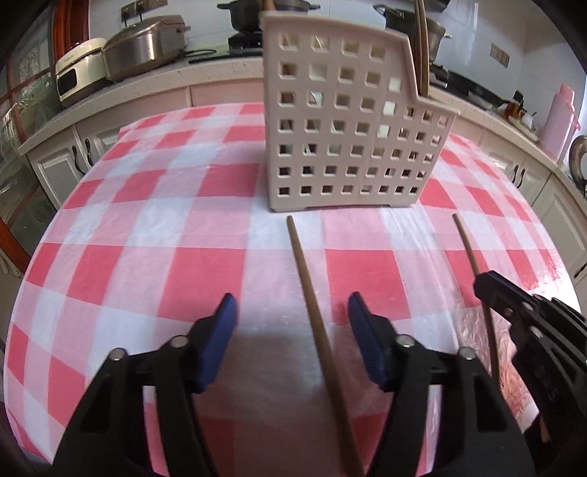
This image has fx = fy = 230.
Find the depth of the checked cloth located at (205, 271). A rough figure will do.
I'd say 15 cm.
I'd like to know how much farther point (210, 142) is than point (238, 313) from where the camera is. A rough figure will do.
14 cm farther.
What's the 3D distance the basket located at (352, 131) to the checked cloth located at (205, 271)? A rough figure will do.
Around 14 cm.
